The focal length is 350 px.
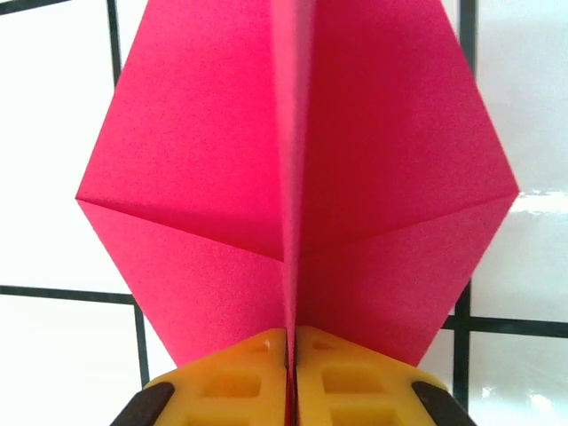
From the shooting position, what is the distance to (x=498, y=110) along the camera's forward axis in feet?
0.27

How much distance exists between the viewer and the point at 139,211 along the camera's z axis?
81mm

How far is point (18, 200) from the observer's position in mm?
128

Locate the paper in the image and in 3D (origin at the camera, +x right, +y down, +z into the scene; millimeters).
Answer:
[204, 177], at (-18, -9, 81)

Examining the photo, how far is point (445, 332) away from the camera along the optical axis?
93mm

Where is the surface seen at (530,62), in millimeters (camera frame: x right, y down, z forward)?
(57, -35, 80)

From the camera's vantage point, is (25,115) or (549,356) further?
(25,115)

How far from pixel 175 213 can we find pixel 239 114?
0.03 metres

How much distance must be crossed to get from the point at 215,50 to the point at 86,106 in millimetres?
60

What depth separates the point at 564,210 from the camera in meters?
0.08

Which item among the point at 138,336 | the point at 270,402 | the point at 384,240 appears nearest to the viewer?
the point at 270,402

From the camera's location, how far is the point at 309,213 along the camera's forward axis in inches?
3.12

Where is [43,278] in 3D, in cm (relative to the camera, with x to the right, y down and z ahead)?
(-9.0, 2.3, 12.9)

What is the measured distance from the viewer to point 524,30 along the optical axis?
3.12 inches

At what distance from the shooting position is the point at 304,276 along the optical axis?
81 millimetres

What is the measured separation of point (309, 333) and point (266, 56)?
0.215ft

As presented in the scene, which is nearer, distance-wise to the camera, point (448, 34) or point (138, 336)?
point (448, 34)

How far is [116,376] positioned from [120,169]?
0.279ft
